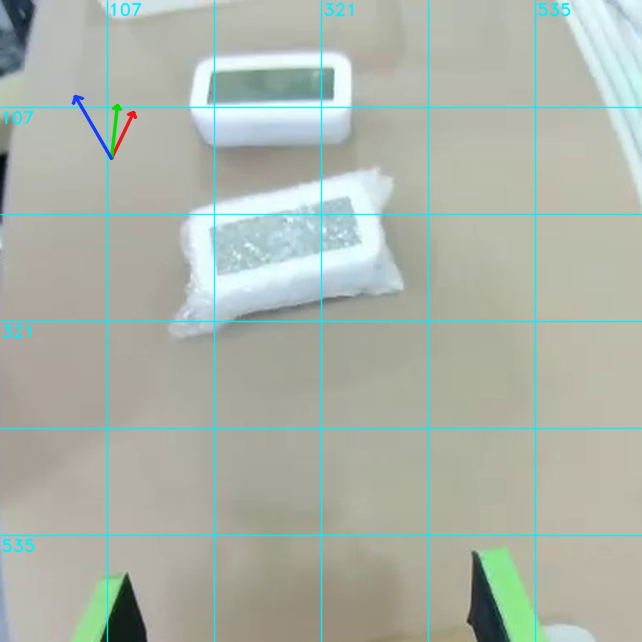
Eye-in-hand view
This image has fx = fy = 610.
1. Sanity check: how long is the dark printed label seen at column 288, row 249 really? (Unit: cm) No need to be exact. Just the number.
11
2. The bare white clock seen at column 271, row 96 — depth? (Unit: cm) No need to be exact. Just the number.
47
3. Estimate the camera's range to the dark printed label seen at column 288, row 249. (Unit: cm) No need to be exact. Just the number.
43
